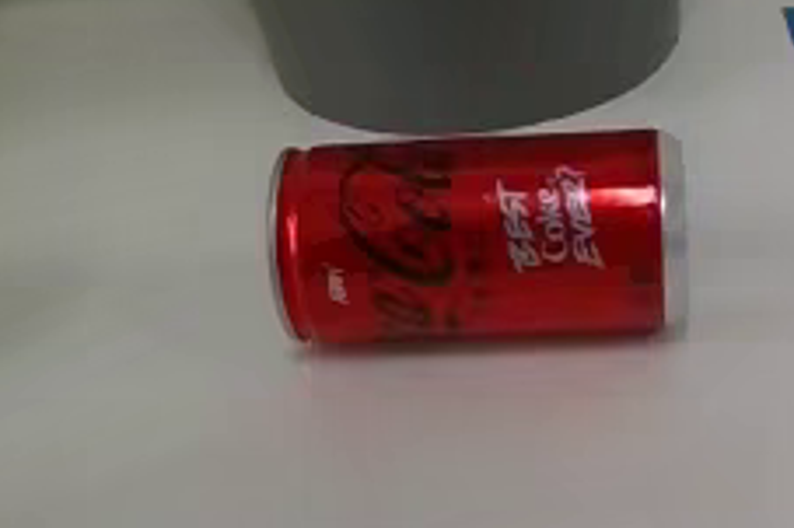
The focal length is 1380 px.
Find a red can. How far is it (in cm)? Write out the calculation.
Position in the image: (554, 229)
Edge pixels: (270, 245), (682, 229)
Span in pixels = √((682 - 270)² + (245 - 229)²) = 412 px
Physical span ≈ 10.4 cm
Depth = focal length × physical span / span in pixels = 1380 × 10.4 / 412 = 34.8 cm
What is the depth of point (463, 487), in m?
0.325
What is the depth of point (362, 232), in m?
0.343
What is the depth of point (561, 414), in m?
0.346
